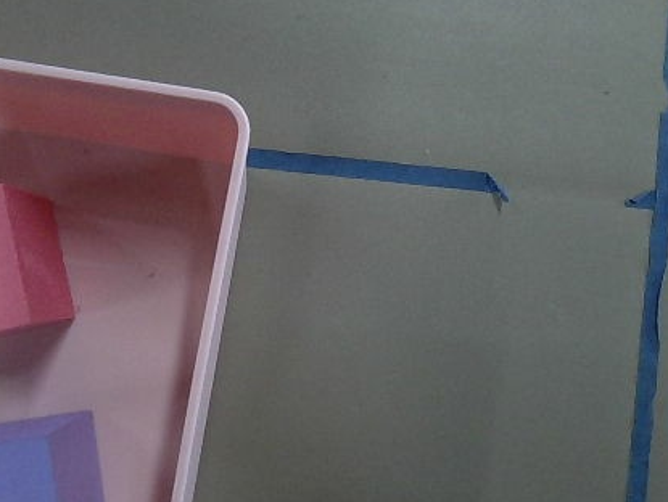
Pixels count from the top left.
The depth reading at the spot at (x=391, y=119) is 38.2 centimeters.
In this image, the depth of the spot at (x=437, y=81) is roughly 38.3 centimeters.
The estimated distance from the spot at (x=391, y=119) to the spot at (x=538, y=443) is 17.9 centimeters.
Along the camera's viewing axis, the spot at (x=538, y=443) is 37.6 centimeters out.
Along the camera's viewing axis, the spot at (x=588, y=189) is 38.2 centimeters out.
